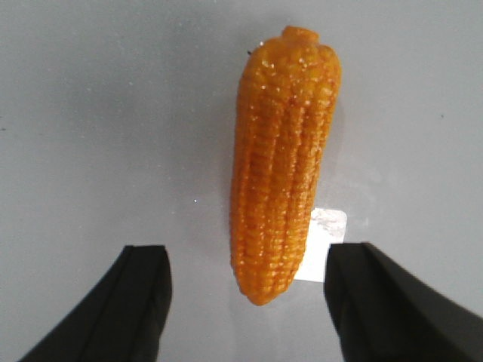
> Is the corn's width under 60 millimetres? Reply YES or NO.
YES
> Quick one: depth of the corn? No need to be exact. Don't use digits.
One hundred fifty-six millimetres
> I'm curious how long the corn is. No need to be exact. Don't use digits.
One hundred twenty-nine millimetres
